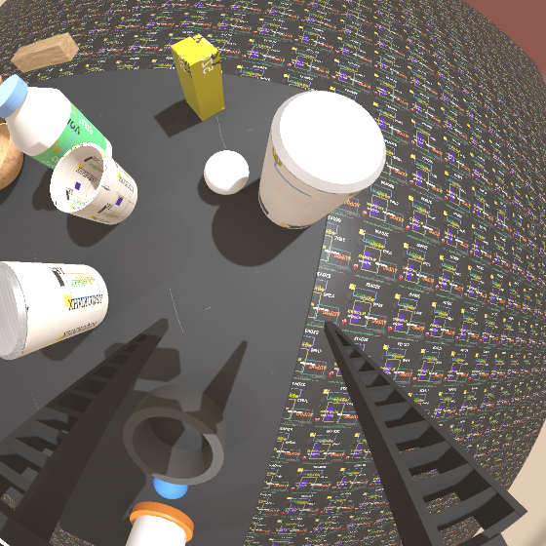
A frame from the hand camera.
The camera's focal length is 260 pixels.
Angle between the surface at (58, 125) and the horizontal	89 deg
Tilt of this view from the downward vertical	6 deg
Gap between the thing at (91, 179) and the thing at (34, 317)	43 millimeters
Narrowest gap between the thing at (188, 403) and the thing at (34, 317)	85 millimeters
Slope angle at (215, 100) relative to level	90 deg
